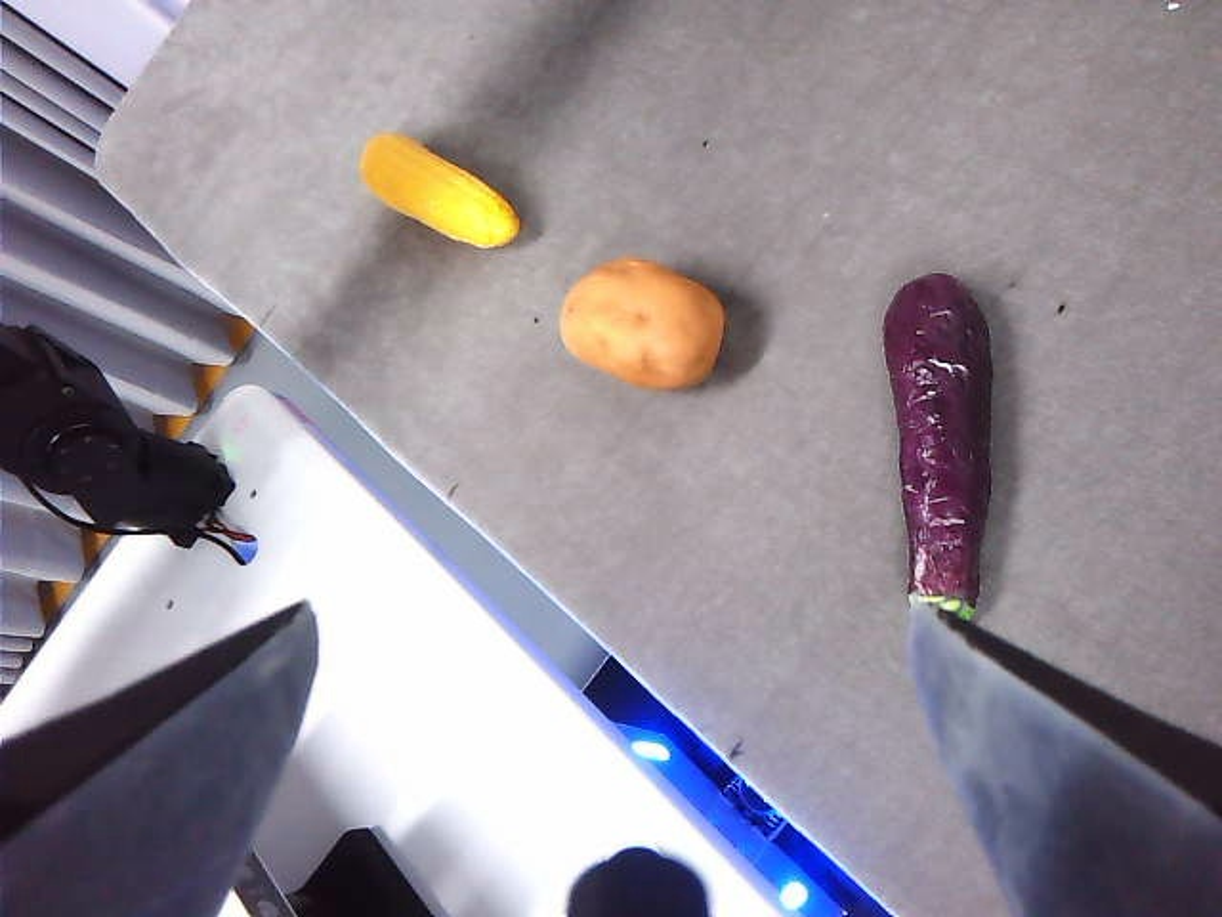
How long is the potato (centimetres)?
8.6

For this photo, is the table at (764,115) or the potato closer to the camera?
potato

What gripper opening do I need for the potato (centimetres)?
6.1

